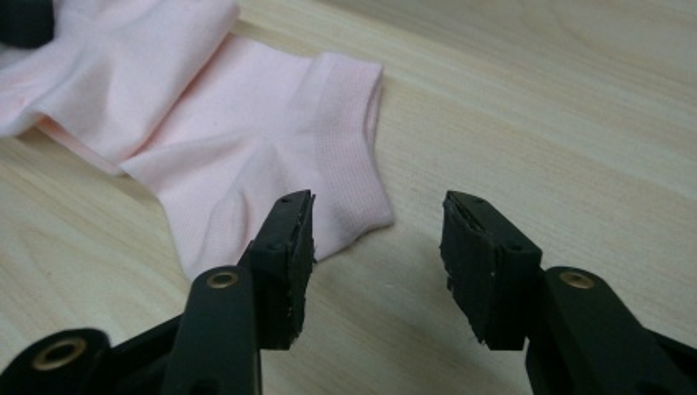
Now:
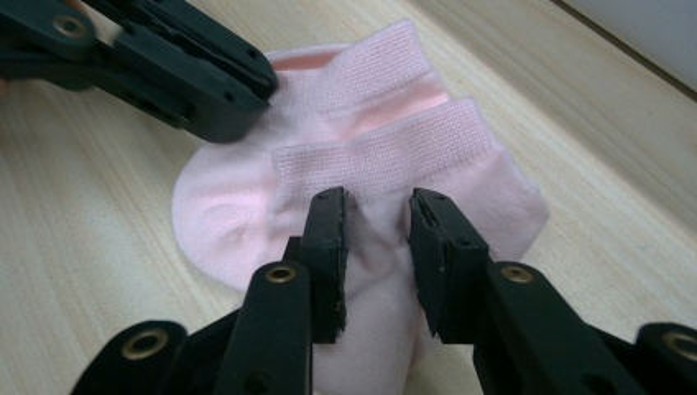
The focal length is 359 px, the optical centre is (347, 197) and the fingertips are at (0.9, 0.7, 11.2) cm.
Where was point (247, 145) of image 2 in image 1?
[43, 48]
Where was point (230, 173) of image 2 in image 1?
[25, 65]
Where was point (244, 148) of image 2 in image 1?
[42, 49]
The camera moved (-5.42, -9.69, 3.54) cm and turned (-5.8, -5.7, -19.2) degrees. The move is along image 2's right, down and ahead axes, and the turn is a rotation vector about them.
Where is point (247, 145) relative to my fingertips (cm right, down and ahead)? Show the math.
Same point in image 1: (43, 48)
Lens distortion: small
Corrected for the turn = (43, 48) rotated by (5.8, 5.7, 19.2) degrees = (152, -71)
Shift in y = -71 - 145 = -216 px
Pixels from centre = -71 - 197 = -268 px
Depth = (focal length * move down - pixels from centre * move ahead) / shift = (359 * (-9.69) - (-268) * 3.54) / (-216) = (-3478.71 - (-948.72)) / (-216) = -2529.99 / (-216) = 11.7 cm
Right of the camera = (x - centre x) * depth / focal length = (247 - 347) * 11.7 / 359 = -3.3 cm
Down from the camera = (y - centre y) * depth / focal length = (145 - 197) * 11.7 / 359 = -1.7 cm
Offset = (right, down, depth) - fingertips = (-3.3, -1.7, 11.7) - (0.9, 0.7, 11.2) = (-4.2, -2.4, 0.5) cm
Is that point where the fingertips would close? no
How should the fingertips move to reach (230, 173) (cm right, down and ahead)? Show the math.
Same point in image 1: (25, 65)
Lens distortion: small
Corrected for the turn = (25, 65) rotated by (5.8, 5.7, 19.2) degrees = (132, -59)
Shift in y = -59 - 173 = -232 px
Pixels from centre = -59 - 197 = -256 px
Depth = (focal length * move down - pixels from centre * move ahead) / shift = (359 * (-9.69) - (-256) * 3.54) / (-232) = (-3478.71 - (-906.24)) / (-232) = -2572.47 / (-232) = 11.1 cm
Right of the camera = (x - centre x) * depth / focal length = (230 - 347) * 11.1 / 359 = -3.6 cm
Down from the camera = (y - centre y) * depth / focal length = (173 - 197) * 11.1 / 359 = -0.7 cm
Offset = (right, down, depth) - fingertips = (-3.6, -0.7, 11.1) - (0.9, 0.7, 11.2) = (-4.5, -1.4, -0.1) cm
Is that point where the fingertips would close? maybe
